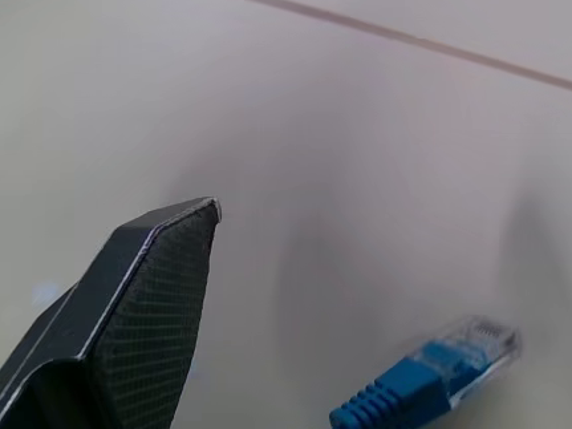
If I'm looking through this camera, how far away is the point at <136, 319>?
2.7 inches

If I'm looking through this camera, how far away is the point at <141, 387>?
2.7 inches

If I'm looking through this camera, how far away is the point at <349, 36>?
6.2 inches

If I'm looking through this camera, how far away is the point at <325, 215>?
4.9 inches

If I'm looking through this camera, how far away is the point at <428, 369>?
3.8 inches

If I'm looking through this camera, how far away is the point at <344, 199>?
5.0 inches

